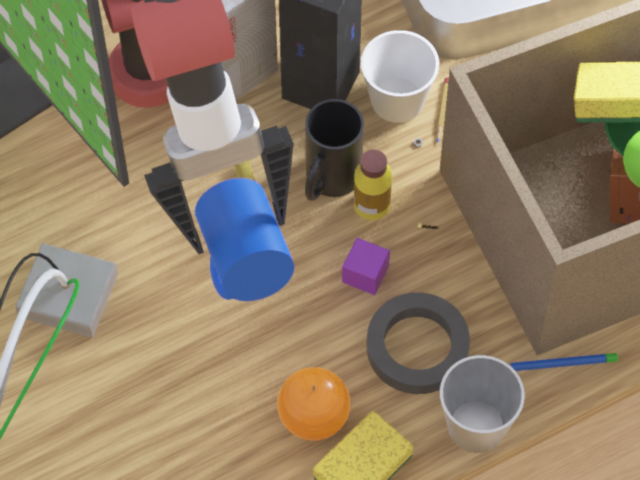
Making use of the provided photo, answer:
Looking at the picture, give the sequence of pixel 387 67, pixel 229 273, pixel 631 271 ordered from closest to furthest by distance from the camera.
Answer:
pixel 229 273 < pixel 631 271 < pixel 387 67

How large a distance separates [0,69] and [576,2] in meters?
0.694

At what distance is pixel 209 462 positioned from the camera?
2198mm

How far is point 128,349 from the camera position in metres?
2.262

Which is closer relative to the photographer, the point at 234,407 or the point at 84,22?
the point at 84,22

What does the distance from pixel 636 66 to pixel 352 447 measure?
1.700ft

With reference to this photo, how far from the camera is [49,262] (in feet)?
7.326

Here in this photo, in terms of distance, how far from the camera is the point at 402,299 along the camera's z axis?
2264 millimetres

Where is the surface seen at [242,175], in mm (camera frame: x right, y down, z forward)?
(-90, -75, 2347)

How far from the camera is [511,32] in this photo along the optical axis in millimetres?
2426

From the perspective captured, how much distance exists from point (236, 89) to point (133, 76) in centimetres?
12.2

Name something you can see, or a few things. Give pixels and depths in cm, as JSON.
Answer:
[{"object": "mug", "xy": [243, 241], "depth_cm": 196.6}, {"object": "sponge", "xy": [366, 453], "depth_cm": 217.2}]

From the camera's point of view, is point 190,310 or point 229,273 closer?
point 229,273

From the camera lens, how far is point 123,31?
2.310m

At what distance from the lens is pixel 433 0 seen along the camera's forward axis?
8.137 ft

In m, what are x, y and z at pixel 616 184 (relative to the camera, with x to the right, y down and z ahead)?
(0.331, -0.062, 2.256)

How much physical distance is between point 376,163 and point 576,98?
0.236 metres

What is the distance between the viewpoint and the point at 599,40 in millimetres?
2234
